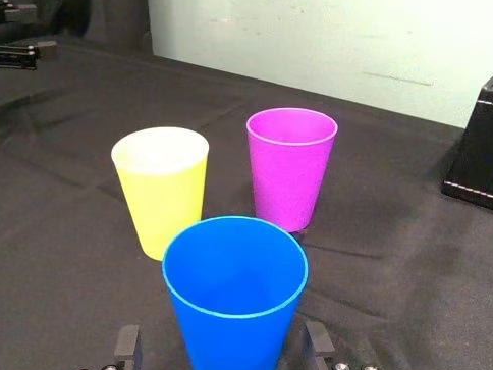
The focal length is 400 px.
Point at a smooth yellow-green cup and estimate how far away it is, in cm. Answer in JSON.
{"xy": [159, 161], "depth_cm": 29.5}
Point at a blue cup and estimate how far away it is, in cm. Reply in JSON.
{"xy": [234, 270], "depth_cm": 22.2}
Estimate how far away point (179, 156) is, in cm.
29.1
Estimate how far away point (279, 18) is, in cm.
81.9
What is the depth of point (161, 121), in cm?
49.4
